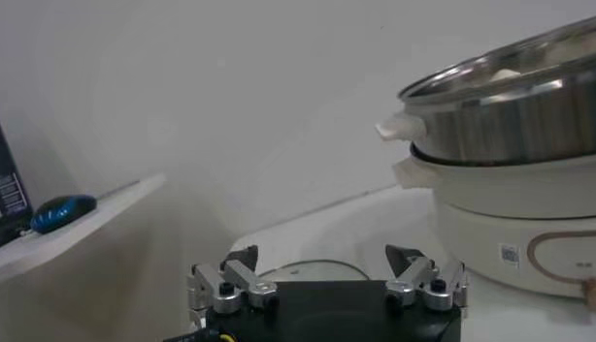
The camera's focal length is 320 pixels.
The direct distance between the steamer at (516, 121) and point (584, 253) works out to 128 millimetres.
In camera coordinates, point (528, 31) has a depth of 605 millimetres.
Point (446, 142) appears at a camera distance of 313 millimetres.
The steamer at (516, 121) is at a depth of 249 millimetres.
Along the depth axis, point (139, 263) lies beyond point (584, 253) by 537 millimetres.
